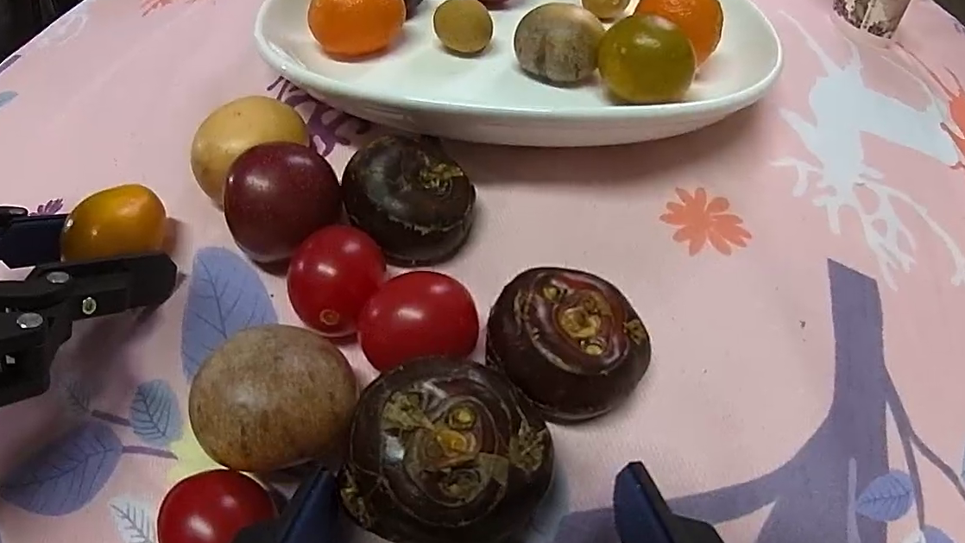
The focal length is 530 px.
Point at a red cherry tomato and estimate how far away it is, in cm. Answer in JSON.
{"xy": [421, 314], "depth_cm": 12.8}
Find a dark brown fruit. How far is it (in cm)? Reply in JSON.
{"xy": [450, 458], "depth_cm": 10.7}
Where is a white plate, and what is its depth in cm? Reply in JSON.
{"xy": [444, 84], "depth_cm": 20.8}
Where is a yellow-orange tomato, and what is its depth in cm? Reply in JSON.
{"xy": [119, 220], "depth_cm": 14.6}
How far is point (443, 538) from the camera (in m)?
0.104
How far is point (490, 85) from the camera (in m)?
0.207
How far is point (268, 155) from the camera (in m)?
0.145
